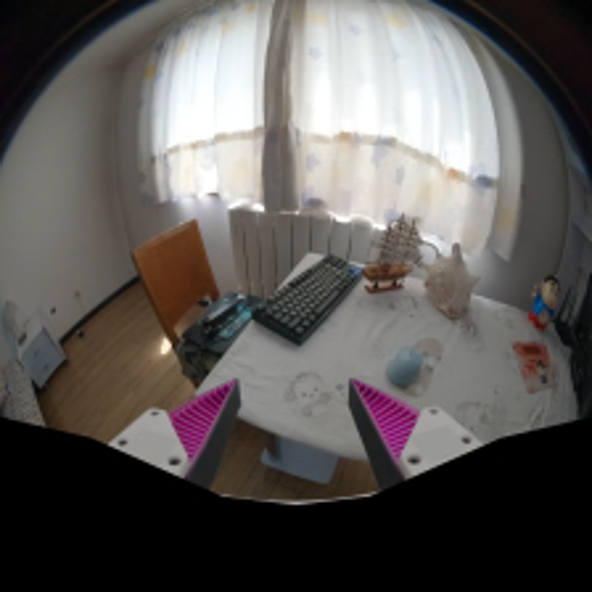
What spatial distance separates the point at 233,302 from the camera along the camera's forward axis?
100.3cm

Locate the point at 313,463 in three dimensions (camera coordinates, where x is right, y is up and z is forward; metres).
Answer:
(0.071, -0.704, 0.773)

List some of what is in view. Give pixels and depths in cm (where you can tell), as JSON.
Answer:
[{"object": "conch shell", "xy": [450, 278], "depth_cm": 54.5}, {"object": "small model", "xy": [397, 252], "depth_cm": 57.5}, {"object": "black keyboard", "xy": [310, 297], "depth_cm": 54.7}, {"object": "white radiator", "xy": [276, 241], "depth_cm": 101.9}, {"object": "wooden chair", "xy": [178, 273], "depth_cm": 81.2}, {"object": "wood floor", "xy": [107, 384]}]

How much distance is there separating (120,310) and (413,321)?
206.4 centimetres

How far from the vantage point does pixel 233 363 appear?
0.42 meters

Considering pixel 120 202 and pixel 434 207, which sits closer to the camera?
pixel 434 207

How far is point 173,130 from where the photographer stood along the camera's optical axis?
816 millimetres

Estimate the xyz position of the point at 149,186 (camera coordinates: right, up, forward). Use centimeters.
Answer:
(-84.7, 62.8, 101.9)

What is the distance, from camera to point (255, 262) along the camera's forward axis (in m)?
1.14

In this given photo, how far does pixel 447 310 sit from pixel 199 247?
0.93 m

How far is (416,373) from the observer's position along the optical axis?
0.39m

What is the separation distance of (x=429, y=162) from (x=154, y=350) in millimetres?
1783

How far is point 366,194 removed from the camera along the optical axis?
781 mm

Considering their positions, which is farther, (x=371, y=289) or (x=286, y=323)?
(x=371, y=289)

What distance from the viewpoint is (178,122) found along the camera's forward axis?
786 mm

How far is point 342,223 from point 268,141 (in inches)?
16.65

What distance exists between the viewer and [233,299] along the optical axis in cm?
102.9

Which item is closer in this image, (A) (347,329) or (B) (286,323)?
(B) (286,323)
